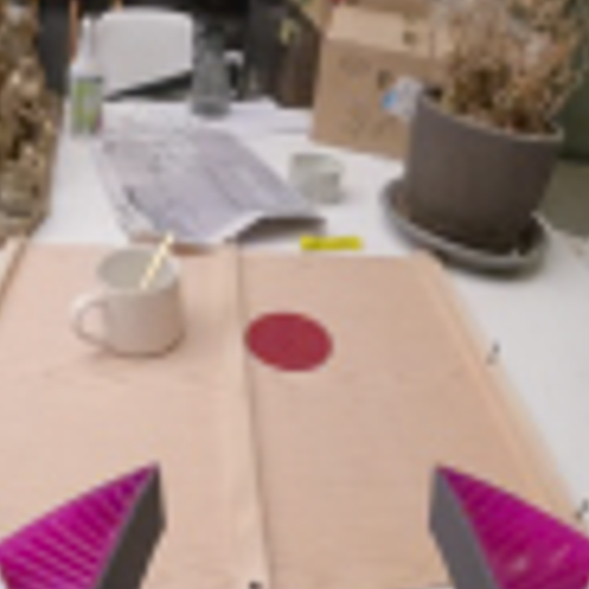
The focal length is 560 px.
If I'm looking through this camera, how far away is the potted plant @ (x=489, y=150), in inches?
26.4 in
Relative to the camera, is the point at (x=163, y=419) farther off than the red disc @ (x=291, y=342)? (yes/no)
no
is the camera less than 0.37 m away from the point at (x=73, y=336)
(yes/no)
no
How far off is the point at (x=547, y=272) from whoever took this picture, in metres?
0.799 m
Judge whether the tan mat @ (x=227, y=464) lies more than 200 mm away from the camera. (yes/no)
yes
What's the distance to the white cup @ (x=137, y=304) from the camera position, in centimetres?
50.0 cm
